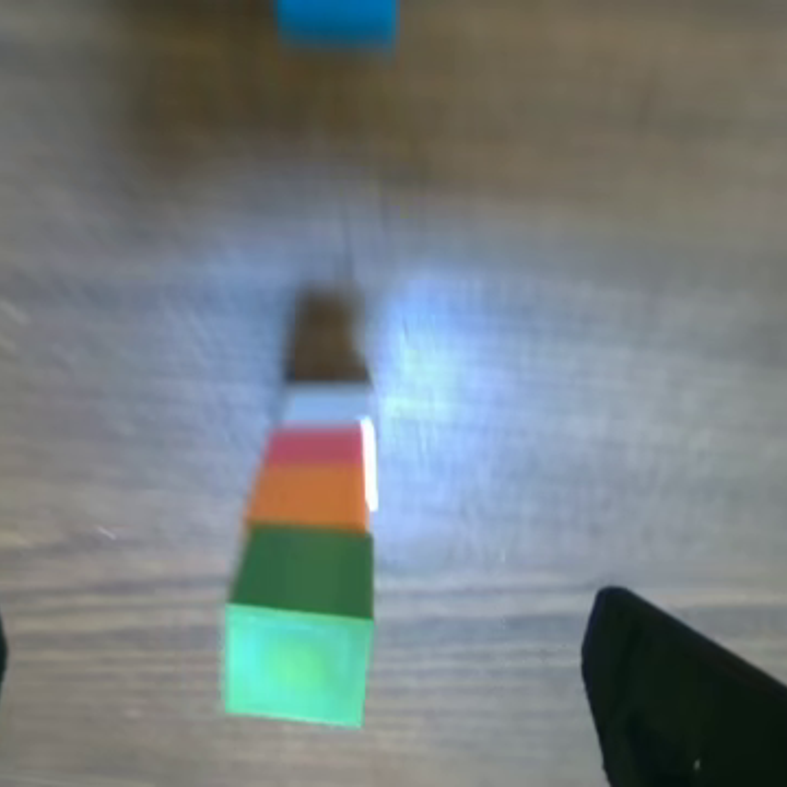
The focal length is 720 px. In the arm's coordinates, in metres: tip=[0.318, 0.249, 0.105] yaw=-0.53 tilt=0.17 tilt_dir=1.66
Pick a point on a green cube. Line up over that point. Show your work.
Green cube: pixel (300, 659)
Going straight down, the gripper lands at: (339, 360)
Error right in the picture ≈ -0.001 m
Error up in the picture ≈ -0.025 m
Picture right, in the arm's axes = (cos(yaw), sin(yaw)) = (cos(-0.53), sin(-0.53)) = (0.863, -0.506)
Picture up, in the arm's axes = (-sin(yaw), cos(yaw)) = (0.506, 0.863)
Move = error right × picture right + error up × picture up = -0.001 × (0.863, -0.506) + (-0.025) × (0.506, 0.863) = (-0.014, -0.021) m
New position = tip + move = (0.318, 0.249) + (-0.014, -0.021) = (0.304, 0.228) m
Length of the move = √((-0.014)² + (-0.021)²) = 0.025 m
Lined up already (within 0.02 m)? 0.025 ≥ 0.02, so no
